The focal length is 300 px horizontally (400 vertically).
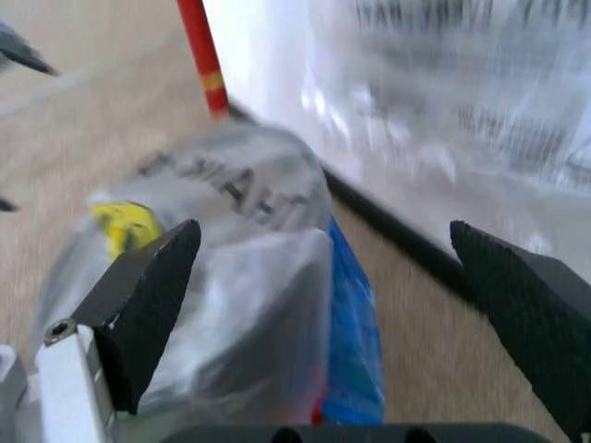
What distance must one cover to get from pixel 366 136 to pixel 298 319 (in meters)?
0.224

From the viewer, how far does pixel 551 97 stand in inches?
7.91

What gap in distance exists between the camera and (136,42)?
1.812 meters

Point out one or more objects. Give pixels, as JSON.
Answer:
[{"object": "bag", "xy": [232, 278]}]

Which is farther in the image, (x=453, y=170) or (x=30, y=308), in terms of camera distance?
(x=30, y=308)

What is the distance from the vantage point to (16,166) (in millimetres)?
1133

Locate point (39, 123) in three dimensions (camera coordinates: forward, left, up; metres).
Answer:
(1.392, 1.180, 0.351)

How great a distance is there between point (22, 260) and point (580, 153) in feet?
3.407

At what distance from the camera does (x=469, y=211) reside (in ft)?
0.948

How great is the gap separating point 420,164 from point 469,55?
0.086m

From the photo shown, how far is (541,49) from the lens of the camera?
200 millimetres

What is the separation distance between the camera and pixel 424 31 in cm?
26.3

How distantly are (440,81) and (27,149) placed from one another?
5.119 feet

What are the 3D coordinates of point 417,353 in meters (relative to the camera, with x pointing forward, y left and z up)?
(0.410, -0.173, -0.134)

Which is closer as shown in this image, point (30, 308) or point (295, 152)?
point (295, 152)

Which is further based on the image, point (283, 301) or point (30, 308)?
point (30, 308)

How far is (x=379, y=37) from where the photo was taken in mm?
301

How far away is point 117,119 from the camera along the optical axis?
121.8 cm
